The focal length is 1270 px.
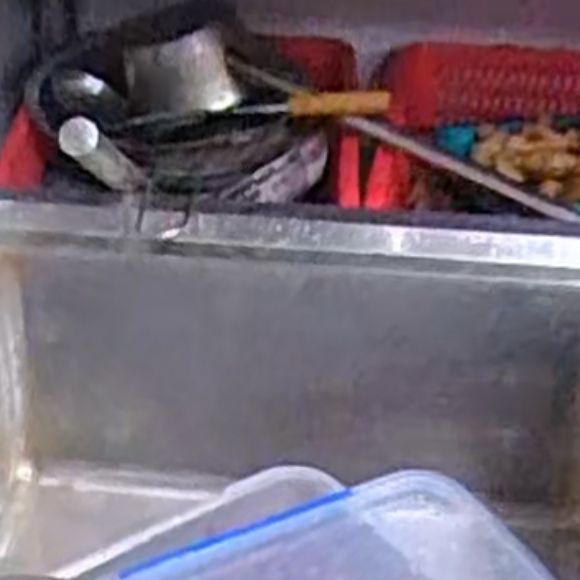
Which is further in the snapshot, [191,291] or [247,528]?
[191,291]

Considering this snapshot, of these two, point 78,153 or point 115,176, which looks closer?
point 78,153

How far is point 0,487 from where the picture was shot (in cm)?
112.6

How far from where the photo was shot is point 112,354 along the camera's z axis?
3.613 ft

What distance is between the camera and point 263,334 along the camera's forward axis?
3.529ft

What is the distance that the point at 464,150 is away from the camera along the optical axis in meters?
1.385

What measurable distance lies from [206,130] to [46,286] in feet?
0.879

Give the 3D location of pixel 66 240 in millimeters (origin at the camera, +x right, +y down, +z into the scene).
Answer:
(-188, -41, 1055)

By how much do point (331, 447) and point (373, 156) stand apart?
0.275 meters

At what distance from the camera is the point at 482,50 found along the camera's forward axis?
4.984 feet

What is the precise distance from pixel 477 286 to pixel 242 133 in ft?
1.059

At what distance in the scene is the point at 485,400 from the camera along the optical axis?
107.5 centimetres

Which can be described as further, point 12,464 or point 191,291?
point 12,464

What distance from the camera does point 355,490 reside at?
97.5 centimetres

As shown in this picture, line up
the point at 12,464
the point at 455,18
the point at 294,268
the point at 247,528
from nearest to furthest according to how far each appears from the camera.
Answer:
the point at 247,528
the point at 294,268
the point at 12,464
the point at 455,18

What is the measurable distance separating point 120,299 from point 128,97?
38.5 centimetres

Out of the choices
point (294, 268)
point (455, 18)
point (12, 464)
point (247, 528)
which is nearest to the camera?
point (247, 528)

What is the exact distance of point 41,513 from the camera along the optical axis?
45.94 inches

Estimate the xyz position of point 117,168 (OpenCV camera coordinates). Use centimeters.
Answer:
(-14.1, -9.9, 103.2)

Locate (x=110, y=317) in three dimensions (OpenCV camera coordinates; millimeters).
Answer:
(-153, 24, 1078)

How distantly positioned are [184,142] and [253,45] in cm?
31.1

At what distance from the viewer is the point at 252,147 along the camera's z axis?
4.008 ft

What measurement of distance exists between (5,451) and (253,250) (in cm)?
31.1
